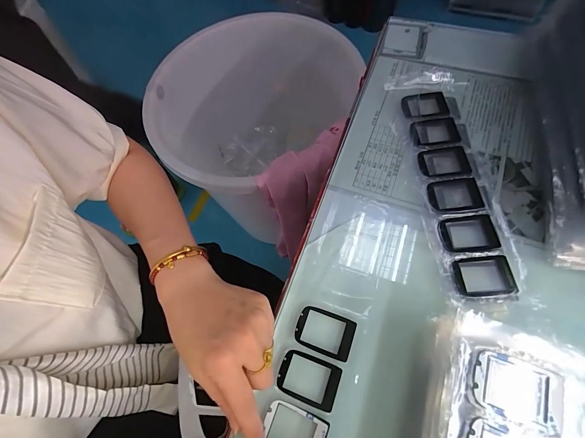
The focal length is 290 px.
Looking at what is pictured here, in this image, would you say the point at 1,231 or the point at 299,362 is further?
the point at 299,362

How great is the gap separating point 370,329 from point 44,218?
27.0 cm

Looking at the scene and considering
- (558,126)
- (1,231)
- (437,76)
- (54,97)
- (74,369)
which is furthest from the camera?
(437,76)

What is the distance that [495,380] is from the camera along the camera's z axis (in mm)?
190

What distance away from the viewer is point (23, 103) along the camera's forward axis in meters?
0.228

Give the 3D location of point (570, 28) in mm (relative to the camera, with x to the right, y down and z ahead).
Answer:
(309, -213, 326)

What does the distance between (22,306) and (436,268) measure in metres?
0.330

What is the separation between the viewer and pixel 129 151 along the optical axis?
33.7cm

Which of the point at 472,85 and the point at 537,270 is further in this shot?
the point at 472,85

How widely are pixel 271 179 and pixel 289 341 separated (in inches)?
13.43

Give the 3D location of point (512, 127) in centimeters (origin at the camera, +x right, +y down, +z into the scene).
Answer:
(26.0, -10.9, 34.5)

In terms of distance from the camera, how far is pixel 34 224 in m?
0.200

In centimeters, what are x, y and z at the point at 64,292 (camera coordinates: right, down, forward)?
(-16.8, 5.4, 21.5)

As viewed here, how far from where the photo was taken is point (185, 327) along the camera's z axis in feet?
0.763

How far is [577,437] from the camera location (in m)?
0.178

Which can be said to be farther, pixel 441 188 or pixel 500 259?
pixel 441 188

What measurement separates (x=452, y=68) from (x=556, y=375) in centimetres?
35.6

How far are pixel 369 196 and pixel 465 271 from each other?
0.384ft

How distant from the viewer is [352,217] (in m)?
0.314

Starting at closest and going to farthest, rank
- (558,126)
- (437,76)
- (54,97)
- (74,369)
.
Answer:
(74,369)
(54,97)
(558,126)
(437,76)

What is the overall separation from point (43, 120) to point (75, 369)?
20.0 cm

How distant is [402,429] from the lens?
0.756 ft

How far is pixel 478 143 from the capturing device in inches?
13.40
